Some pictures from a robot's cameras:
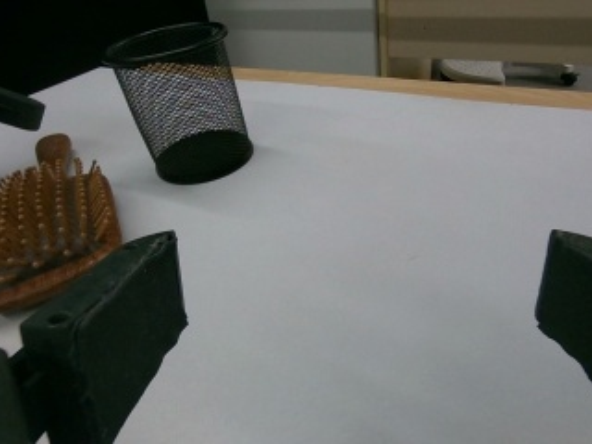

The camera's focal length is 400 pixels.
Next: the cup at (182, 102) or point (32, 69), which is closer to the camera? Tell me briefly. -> Should be the cup at (182, 102).
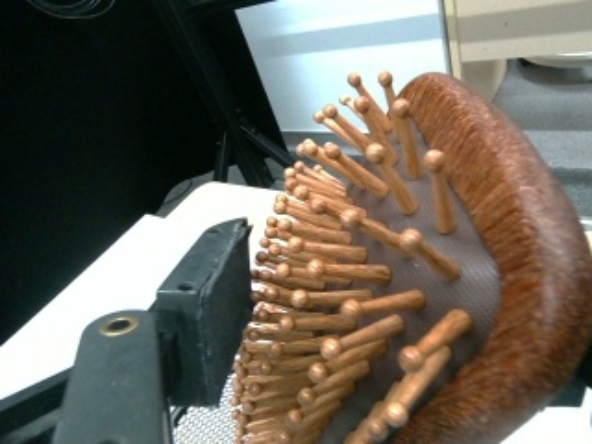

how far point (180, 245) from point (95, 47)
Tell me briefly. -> roughly 106.9 centimeters
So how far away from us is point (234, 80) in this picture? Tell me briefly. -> Estimated at 138.8 centimeters.
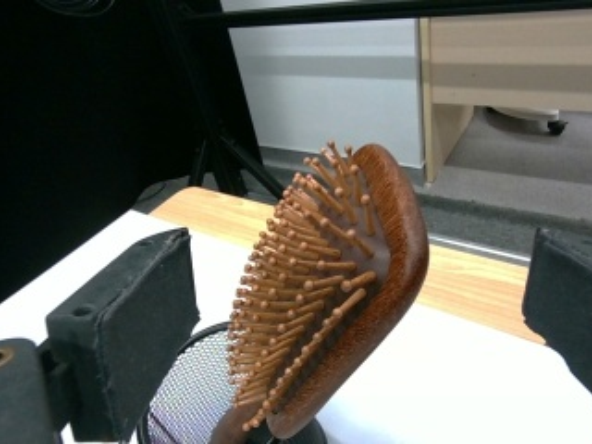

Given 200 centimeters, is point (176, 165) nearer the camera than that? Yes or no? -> Yes.
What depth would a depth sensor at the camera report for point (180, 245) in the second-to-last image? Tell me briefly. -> 45.7 centimeters, roughly.
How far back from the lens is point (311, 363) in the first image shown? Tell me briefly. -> Roughly 17.6 centimeters.
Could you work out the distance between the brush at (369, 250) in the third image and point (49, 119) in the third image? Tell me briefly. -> The distance is about 139.2 centimeters.
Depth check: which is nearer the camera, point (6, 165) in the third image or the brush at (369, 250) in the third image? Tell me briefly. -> That's the brush at (369, 250) in the third image.
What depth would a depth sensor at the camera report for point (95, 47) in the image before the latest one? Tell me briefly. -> Roughly 124.3 centimeters.
